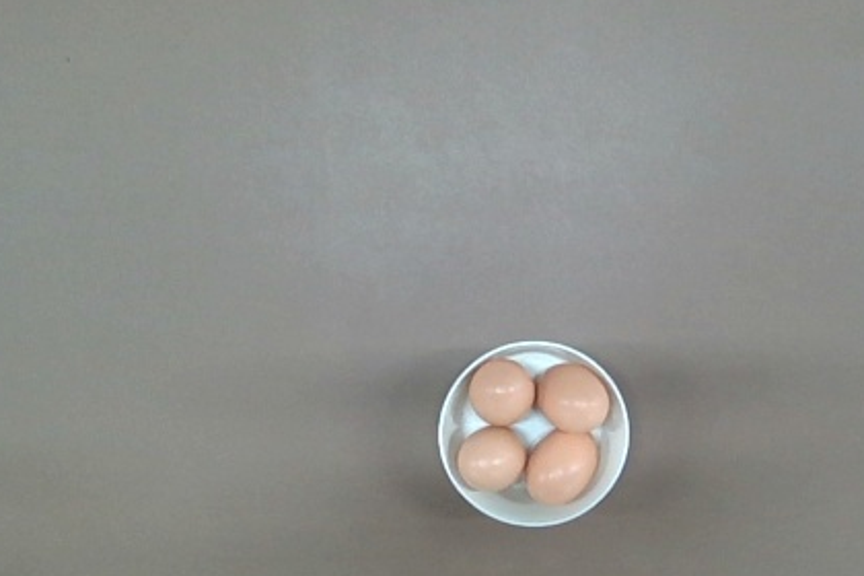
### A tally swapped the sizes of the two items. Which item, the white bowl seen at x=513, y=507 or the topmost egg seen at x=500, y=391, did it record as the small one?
the white bowl

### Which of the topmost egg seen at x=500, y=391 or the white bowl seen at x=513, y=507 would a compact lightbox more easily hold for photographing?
the topmost egg

